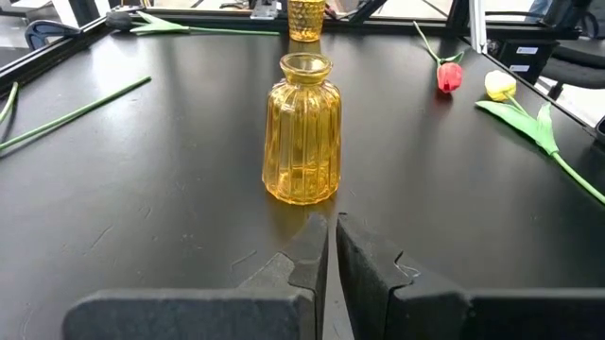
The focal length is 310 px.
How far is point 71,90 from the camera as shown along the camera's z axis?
0.405 meters

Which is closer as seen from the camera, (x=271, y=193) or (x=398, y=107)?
(x=271, y=193)

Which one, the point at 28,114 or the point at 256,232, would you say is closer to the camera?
the point at 256,232

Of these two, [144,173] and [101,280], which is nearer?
[101,280]

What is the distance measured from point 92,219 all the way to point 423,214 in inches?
10.55

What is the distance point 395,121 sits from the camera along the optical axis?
1.224 feet

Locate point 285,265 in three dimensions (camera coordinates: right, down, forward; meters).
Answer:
(-0.004, 0.020, 0.067)

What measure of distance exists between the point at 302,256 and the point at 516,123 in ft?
1.306

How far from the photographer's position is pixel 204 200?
0.853ft

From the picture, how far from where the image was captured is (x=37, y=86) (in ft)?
1.341

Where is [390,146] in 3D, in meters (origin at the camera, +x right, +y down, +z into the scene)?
(0.092, -0.028, 0.329)

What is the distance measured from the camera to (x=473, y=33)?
603 millimetres

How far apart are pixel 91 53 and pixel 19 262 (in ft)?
1.400

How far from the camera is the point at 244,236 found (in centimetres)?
23.3

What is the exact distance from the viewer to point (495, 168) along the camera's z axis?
30.9cm

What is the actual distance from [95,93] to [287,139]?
33.1 centimetres

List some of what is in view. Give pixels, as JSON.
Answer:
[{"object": "ribbed yellow glass vase", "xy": [302, 133]}]

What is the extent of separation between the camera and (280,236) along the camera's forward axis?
23.5 cm
